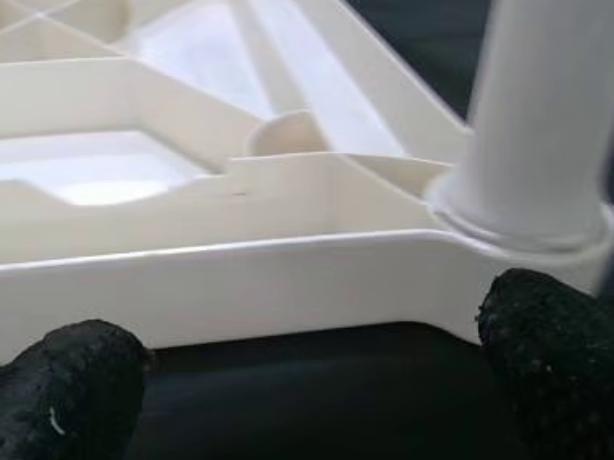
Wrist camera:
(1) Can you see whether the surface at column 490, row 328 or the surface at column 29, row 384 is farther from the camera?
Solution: The surface at column 490, row 328.
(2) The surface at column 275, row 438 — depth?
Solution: Approximately 18.1 centimetres.
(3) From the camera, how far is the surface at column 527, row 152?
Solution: Approximately 17.2 centimetres.
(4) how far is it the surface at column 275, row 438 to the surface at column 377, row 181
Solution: Approximately 8.5 centimetres.
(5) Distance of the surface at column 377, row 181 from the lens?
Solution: Approximately 20.9 centimetres.
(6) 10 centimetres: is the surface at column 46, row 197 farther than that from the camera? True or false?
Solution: True.
